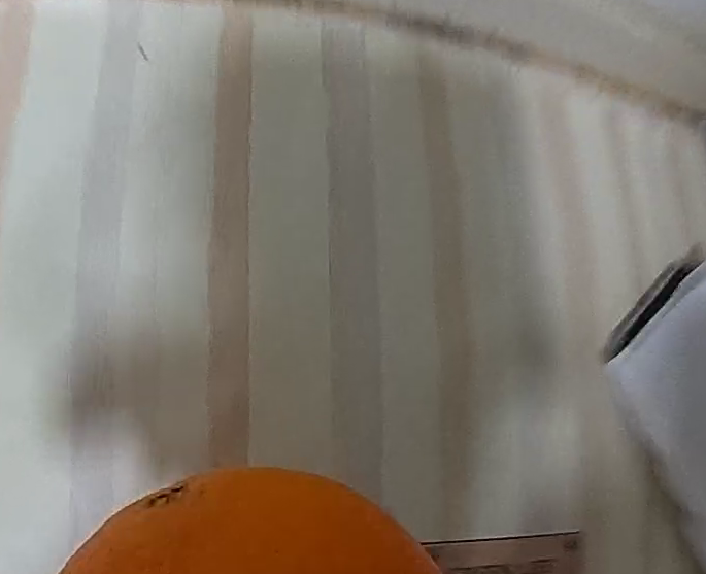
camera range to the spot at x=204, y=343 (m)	0.18
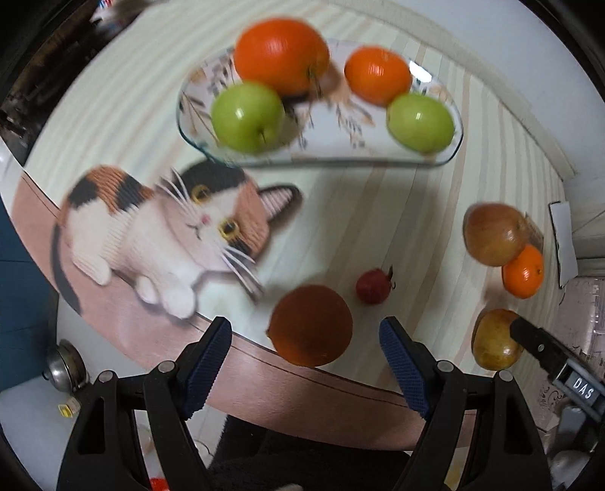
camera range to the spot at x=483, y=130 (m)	0.21
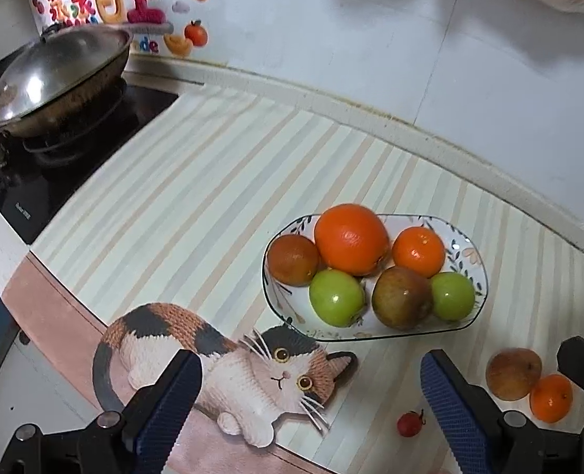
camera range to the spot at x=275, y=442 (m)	0.27
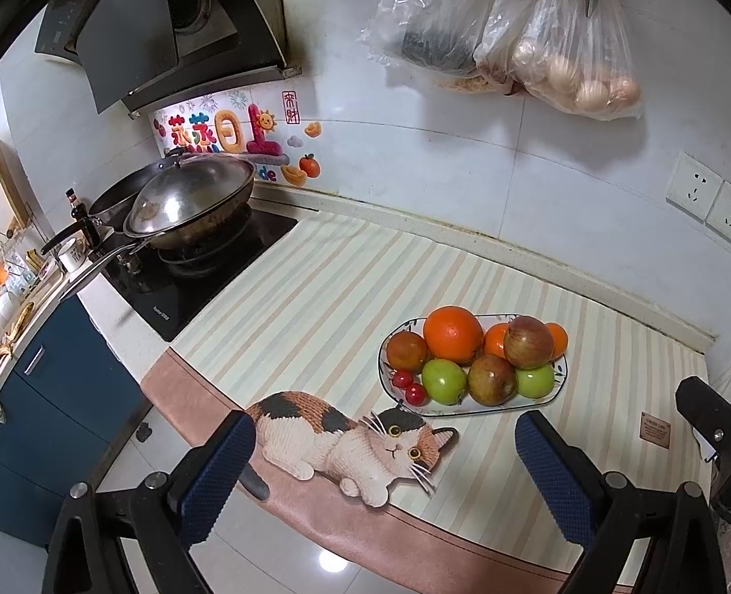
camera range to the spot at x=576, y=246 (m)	0.48
